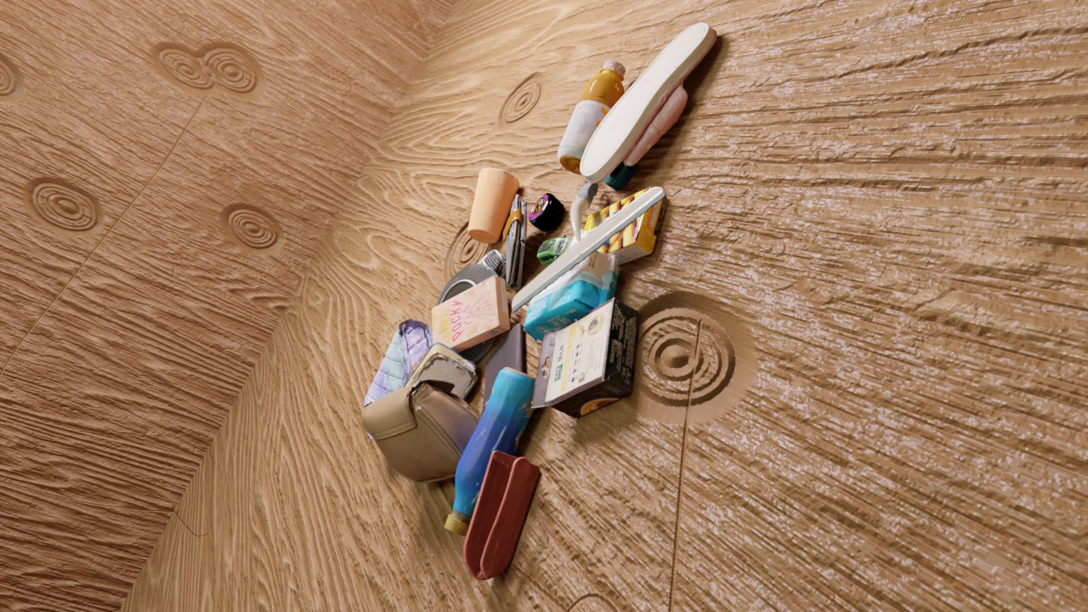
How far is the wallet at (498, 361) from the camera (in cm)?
113.8
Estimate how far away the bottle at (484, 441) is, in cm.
100.4
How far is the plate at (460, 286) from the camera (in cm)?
128.4
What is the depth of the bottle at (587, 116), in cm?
122.4
